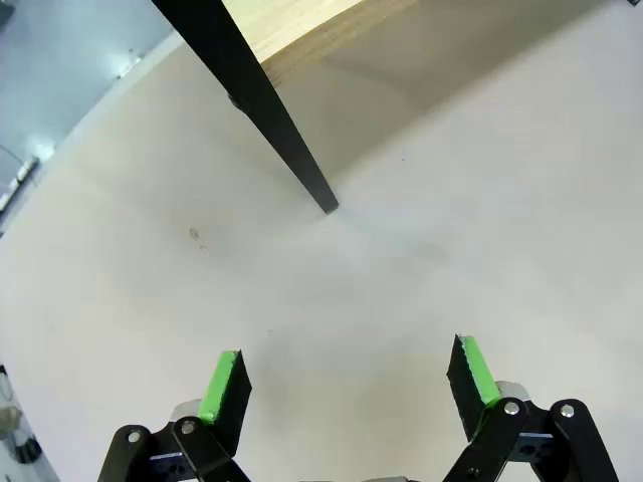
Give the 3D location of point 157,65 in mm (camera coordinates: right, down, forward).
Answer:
(-153, -168, 285)

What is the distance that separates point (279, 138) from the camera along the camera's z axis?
0.126 metres

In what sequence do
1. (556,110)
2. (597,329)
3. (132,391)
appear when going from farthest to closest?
(132,391)
(556,110)
(597,329)

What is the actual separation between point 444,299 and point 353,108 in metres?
0.149

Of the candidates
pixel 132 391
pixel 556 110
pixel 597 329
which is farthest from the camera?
pixel 132 391

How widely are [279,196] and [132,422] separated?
22.6cm

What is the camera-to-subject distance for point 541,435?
3.02 inches

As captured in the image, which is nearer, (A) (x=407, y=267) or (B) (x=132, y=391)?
(A) (x=407, y=267)

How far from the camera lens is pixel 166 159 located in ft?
0.891

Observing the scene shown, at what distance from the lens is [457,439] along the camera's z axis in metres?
0.215

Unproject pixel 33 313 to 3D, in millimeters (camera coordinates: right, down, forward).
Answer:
(-292, 69, 283)

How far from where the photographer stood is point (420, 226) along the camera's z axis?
236 mm

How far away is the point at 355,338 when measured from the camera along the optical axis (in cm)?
23.4

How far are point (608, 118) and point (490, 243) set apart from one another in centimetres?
15.9

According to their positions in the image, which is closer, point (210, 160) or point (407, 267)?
point (407, 267)

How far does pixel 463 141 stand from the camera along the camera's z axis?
23.7cm

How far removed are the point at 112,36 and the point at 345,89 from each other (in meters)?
1.350

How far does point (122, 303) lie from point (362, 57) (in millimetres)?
274

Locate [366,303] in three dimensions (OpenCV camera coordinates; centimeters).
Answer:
(2.9, 3.8, 23.6)

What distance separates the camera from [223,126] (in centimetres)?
26.7

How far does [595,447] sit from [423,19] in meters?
0.304

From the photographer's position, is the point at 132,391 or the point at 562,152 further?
the point at 132,391

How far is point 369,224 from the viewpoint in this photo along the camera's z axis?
9.50 inches
